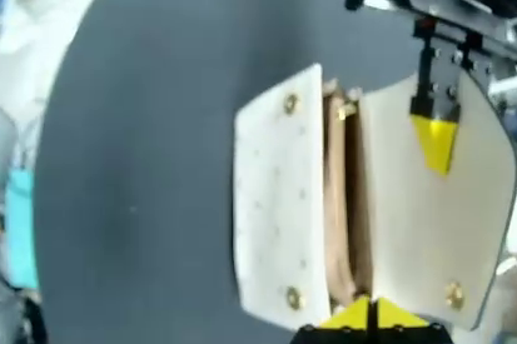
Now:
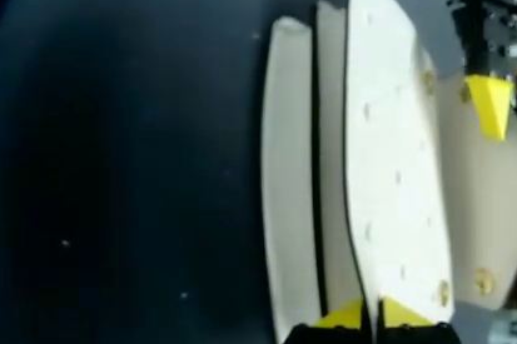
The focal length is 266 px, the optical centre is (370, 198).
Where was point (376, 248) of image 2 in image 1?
[253, 227]
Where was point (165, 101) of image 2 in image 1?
[179, 157]
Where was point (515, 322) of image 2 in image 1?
out of view
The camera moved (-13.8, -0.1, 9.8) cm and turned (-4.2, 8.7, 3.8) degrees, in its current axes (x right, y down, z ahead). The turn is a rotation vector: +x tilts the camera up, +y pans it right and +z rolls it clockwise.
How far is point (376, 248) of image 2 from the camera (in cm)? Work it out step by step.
Same point in image 1: (253, 227)
Lens distortion: too large to triangulate
Estimated depth ≈ 10.6 cm
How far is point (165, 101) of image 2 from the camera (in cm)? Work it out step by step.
Same point in image 1: (179, 157)
Lens distortion: too large to triangulate
Estimated depth ≈ 8.1 cm
